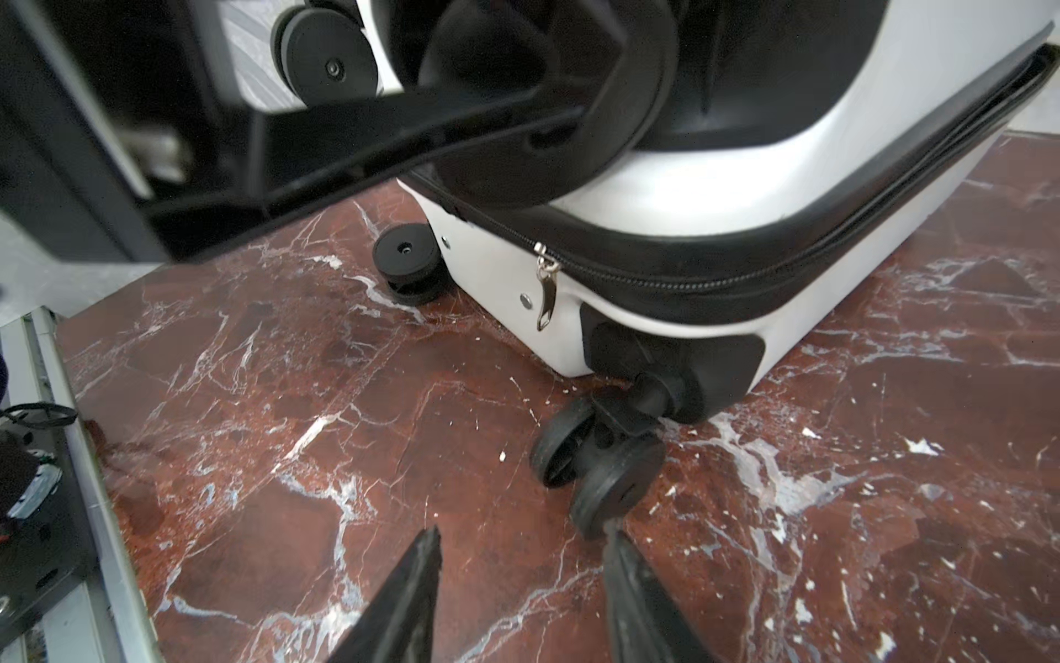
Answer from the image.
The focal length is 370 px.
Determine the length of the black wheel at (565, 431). Looks like 1.6 inches.
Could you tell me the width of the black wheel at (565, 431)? Roughly 0.8 inches.
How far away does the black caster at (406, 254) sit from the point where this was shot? Maybe 12.6 inches.
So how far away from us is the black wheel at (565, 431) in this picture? Around 6.7 inches.
